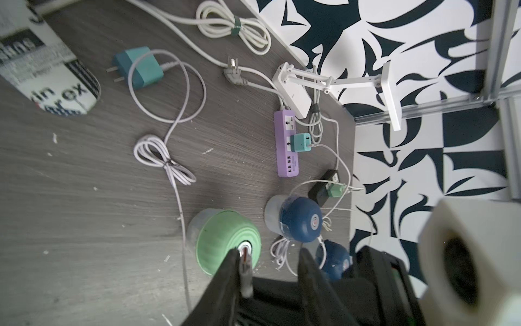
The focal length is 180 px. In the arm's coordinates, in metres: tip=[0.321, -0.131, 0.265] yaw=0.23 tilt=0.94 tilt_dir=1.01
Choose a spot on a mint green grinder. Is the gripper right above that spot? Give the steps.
Mint green grinder: at (219, 230)
Where the gripper would land: (149, 210)
Offset right in the image ≈ 0.062 m
Offset up in the image ≈ -0.021 m
Image right, in the arm's axes = (cos(yaw), sin(yaw)) = (cos(0.23), sin(0.23)) = (0.974, 0.228)
Image up, in the arm's axes = (-sin(yaw), cos(yaw)) = (-0.228, 0.974)
Move = offset right × image right + offset up × image up = 0.062 × (0.974, 0.228) + (-0.021) × (-0.228, 0.974) = (0.065, -0.006) m
Goal = tip + move = (0.321, -0.131) + (0.065, -0.006) = (0.386, -0.137) m
Distance to move = √(0.065² + (-0.006)²) = 0.065 m
Lined up (within 0.02 m)? 0.065 ≥ 0.02, so no
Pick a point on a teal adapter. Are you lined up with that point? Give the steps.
Teal adapter: at (301, 139)
Where the gripper would land: (149, 210)
Offset right in the image ≈ 0.286 m
Offset up in the image ≈ 0.132 m
Image right, in the arm's axes = (cos(yaw), sin(yaw)) = (cos(0.23), sin(0.23)) = (0.974, 0.228)
Image up, in the arm's axes = (-sin(yaw), cos(yaw)) = (-0.228, 0.974)
Move = offset right × image right + offset up × image up = 0.286 × (0.974, 0.228) + 0.132 × (-0.228, 0.974) = (0.248, 0.194) m
Goal = tip + move = (0.321, -0.131) + (0.248, 0.194) = (0.569, 0.063) m
Distance to move = √(0.248² + 0.194²) = 0.315 m
Lined up (within 0.02 m)? 0.315 ≥ 0.02, so no
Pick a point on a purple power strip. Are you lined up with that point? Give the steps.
Purple power strip: at (285, 116)
Where the gripper would land: (149, 210)
Offset right in the image ≈ 0.269 m
Offset up in the image ≈ 0.191 m
Image right, in the arm's axes = (cos(yaw), sin(yaw)) = (cos(0.23), sin(0.23)) = (0.974, 0.228)
Image up, in the arm's axes = (-sin(yaw), cos(yaw)) = (-0.228, 0.974)
Move = offset right × image right + offset up × image up = 0.269 × (0.974, 0.228) + 0.191 × (-0.228, 0.974) = (0.218, 0.247) m
Goal = tip + move = (0.321, -0.131) + (0.218, 0.247) = (0.539, 0.116) m
Distance to move = √(0.218² + 0.247²) = 0.329 m
Lined up (within 0.02 m)? 0.329 ≥ 0.02, so no
